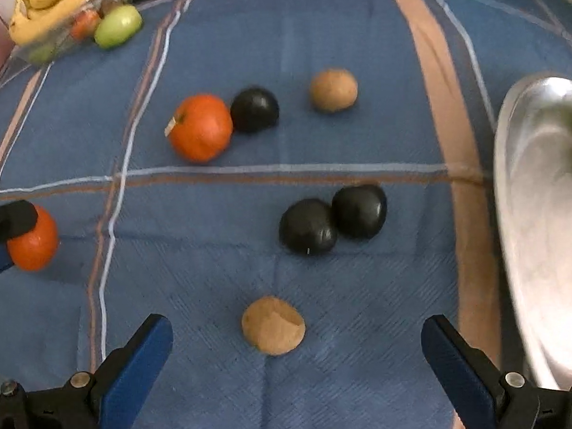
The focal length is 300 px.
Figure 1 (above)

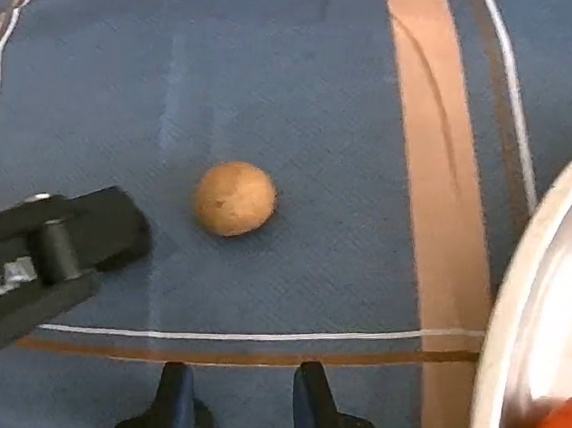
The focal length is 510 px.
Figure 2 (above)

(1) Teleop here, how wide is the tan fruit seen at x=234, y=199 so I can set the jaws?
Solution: The tan fruit seen at x=234, y=199 has a width of 2.7 cm.
